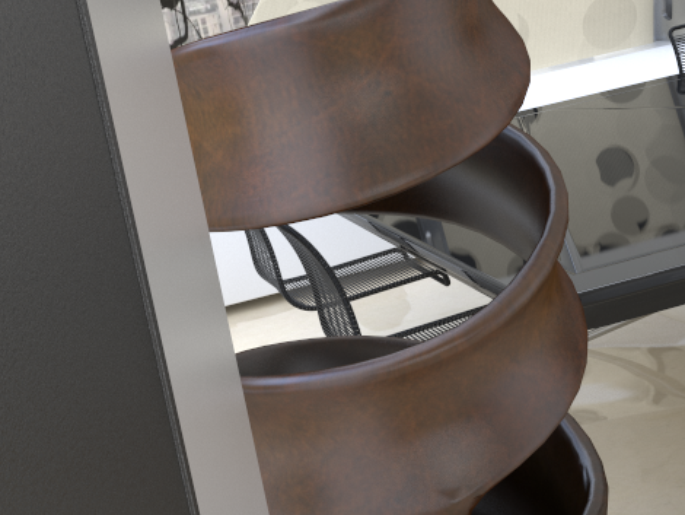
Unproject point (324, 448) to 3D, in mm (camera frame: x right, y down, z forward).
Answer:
(-22, 218, 1504)

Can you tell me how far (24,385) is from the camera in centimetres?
36

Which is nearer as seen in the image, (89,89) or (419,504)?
(89,89)

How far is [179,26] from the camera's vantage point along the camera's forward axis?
6068mm

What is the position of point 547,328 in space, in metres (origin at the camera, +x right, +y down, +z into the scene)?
(0.24, 0.08, 1.55)

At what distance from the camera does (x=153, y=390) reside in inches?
21.4

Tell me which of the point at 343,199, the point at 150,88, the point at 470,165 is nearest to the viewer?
the point at 150,88

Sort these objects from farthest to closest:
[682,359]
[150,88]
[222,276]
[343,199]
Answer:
1. [222,276]
2. [682,359]
3. [343,199]
4. [150,88]

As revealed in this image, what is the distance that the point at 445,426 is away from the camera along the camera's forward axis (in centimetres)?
148

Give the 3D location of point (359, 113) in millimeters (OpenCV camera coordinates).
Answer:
(18, -157, 1399)

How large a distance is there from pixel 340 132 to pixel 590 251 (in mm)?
1706

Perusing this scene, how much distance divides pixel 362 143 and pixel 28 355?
1.05 meters

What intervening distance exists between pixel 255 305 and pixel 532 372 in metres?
4.60

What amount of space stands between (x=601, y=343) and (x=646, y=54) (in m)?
2.39

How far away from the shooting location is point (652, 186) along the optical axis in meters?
3.53

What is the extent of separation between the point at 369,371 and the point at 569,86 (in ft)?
16.8

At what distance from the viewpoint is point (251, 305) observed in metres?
6.09

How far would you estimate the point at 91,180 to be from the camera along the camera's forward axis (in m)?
0.49

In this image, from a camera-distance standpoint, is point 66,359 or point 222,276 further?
point 222,276

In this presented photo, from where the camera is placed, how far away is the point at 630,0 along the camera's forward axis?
671 cm

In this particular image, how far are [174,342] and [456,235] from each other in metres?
2.68

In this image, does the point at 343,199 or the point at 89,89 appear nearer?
the point at 89,89

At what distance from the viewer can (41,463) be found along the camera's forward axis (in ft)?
1.19
